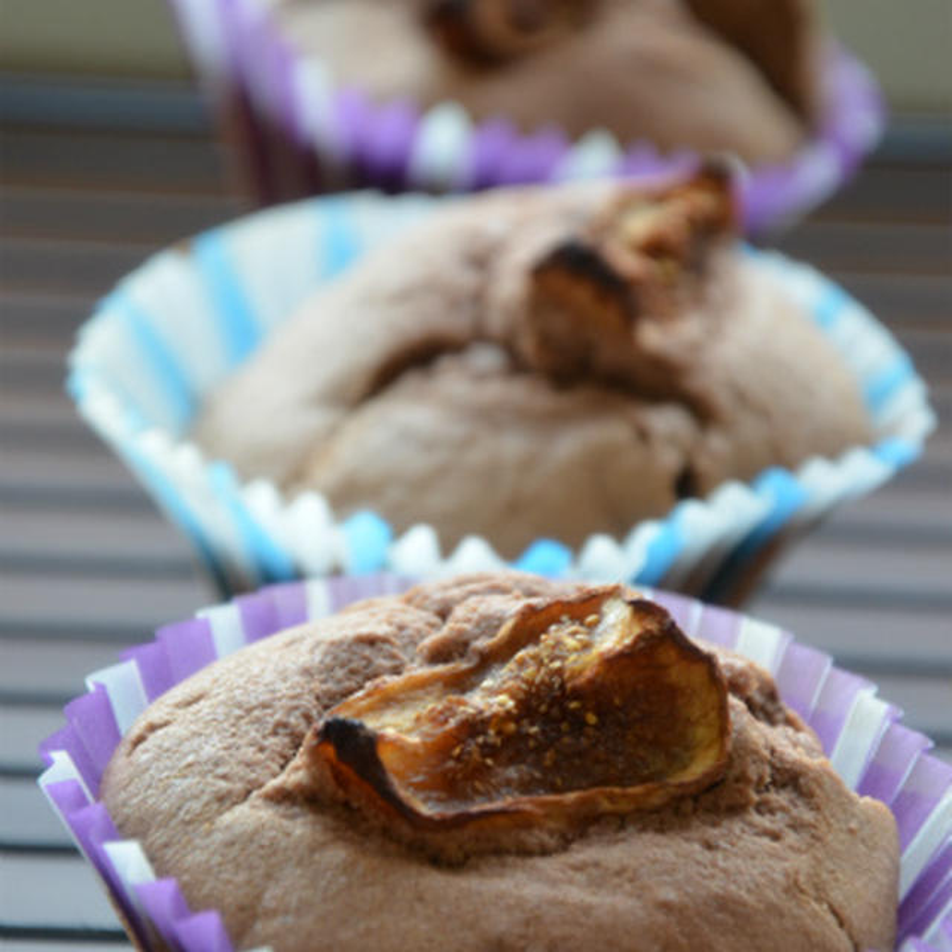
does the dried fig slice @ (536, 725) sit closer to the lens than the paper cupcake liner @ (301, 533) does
Yes.
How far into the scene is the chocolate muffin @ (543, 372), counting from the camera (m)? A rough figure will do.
0.22 metres.
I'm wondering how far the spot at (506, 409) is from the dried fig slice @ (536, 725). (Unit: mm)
56 millimetres.
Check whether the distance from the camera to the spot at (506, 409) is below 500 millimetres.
Yes.
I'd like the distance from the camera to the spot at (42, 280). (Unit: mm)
297 millimetres.
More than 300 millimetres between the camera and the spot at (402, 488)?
No.
